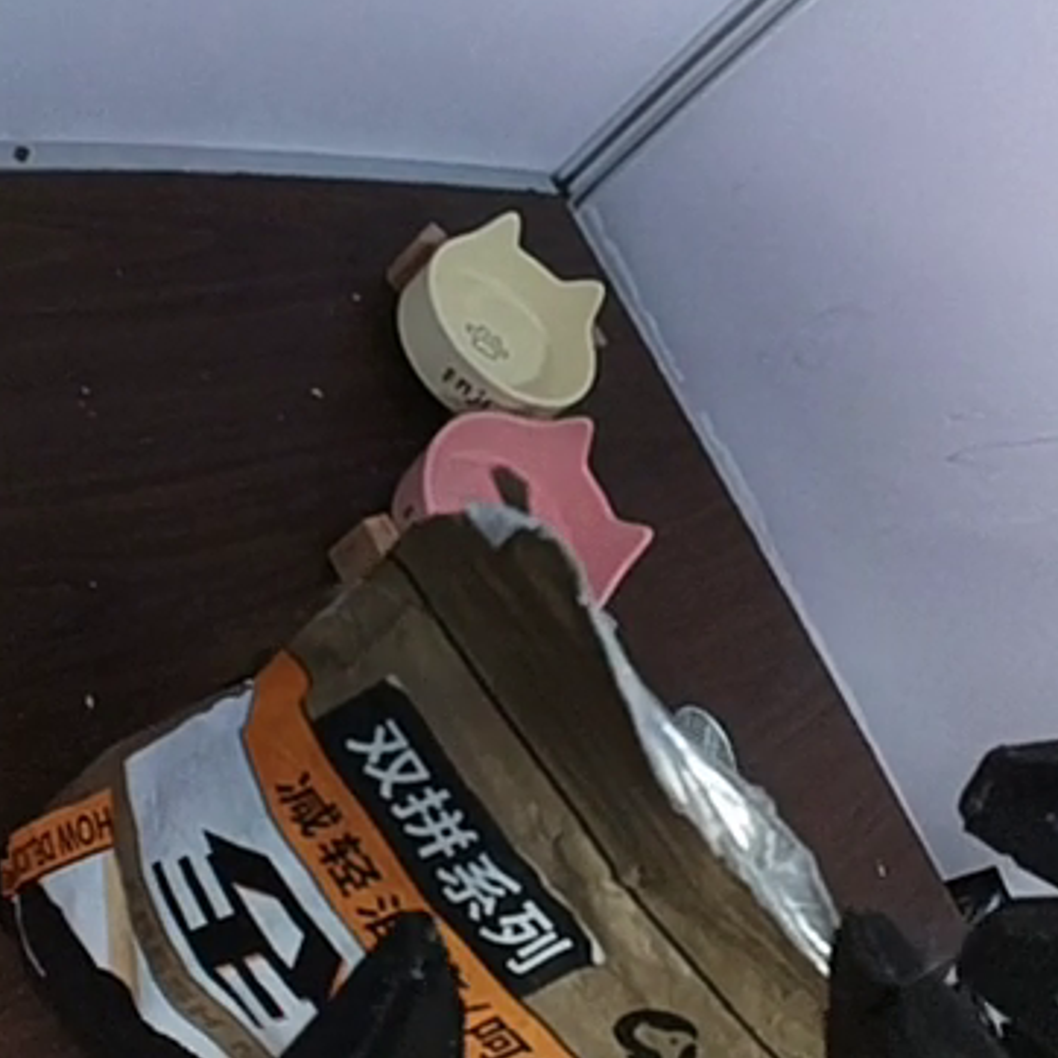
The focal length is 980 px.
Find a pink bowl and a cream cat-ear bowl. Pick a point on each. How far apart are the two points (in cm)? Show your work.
Pink bowl: at (547, 451), depth ≈ 56.1 cm
Cream cat-ear bowl: at (466, 317), depth ≈ 60.7 cm
Difference across the image ≈ 10.1 cm
Depth difference = 60.7 − 56.1 = 4.6 cm
Distance = √(difference across the image² + depth difference²) = √(10.1² + 4.6²) = 11.1 cm
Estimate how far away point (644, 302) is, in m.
0.86
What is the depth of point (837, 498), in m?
0.79
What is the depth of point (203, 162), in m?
0.56
